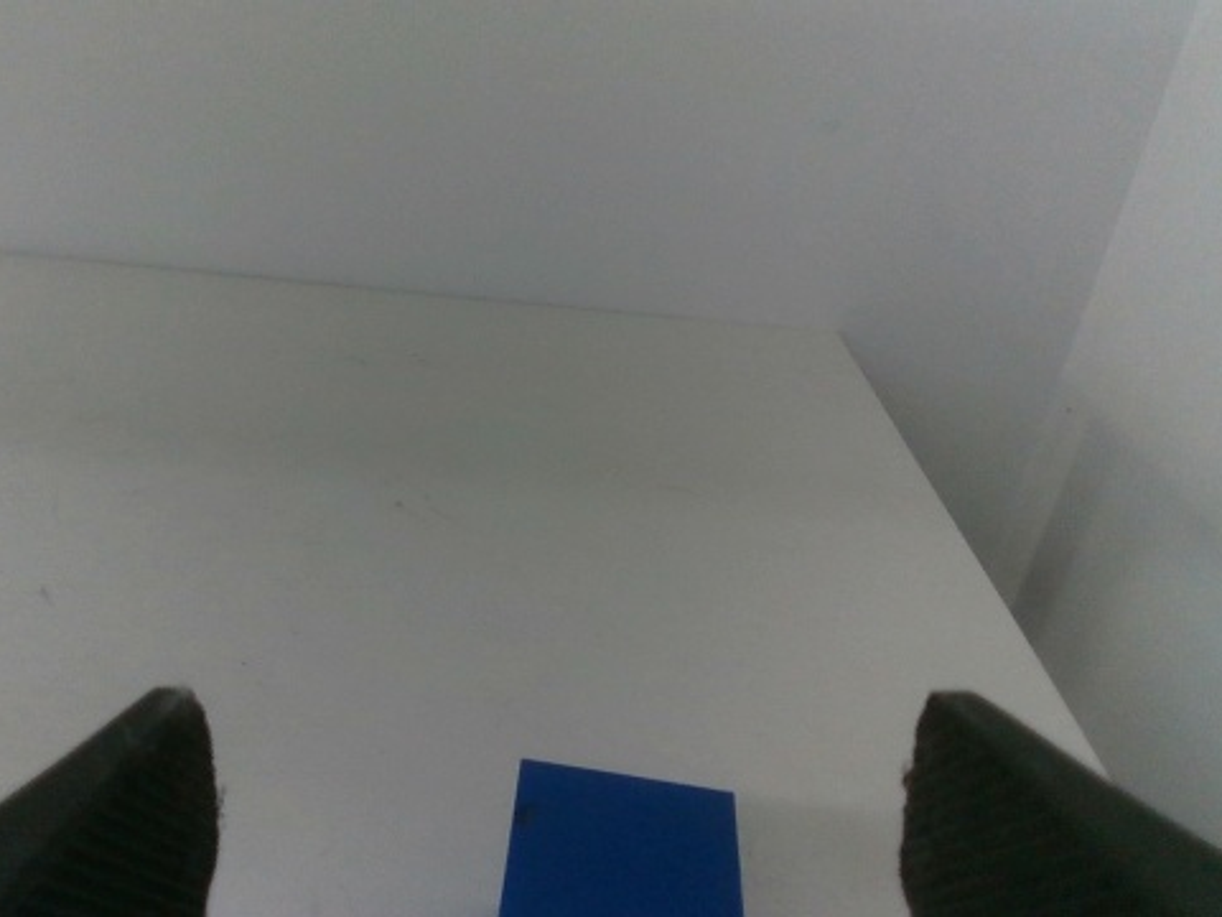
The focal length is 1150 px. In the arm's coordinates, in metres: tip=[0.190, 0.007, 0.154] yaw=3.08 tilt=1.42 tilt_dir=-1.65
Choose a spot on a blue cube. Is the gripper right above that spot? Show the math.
Blue cube: pixel (622, 836)
Spot straight below the gripper: below the image
Gap right in the image ≈ 0.032 m
Gap up in the image ≈ 0.092 m
Image right, in the arm's axes = (cos(yaw), sin(yaw)) = (cos(3.08), sin(3.08)) = (-0.998, 0.062)
Image up, in the arm's axes = (-sin(yaw), cos(yaw)) = (-0.062, -0.998)
Move = gap right × image right + gap up × image up = 0.032 × (-0.998, 0.062) + 0.092 × (-0.062, -0.998) = (-0.038, -0.090) m
Target = tip + move = (0.190, 0.007) + (-0.038, -0.090) = (0.152, -0.083) m
Distance to move = √((-0.038)² + (-0.090)²) = 0.098 m
Lined up (within 0.02 m)? 0.098 ≥ 0.02, so no
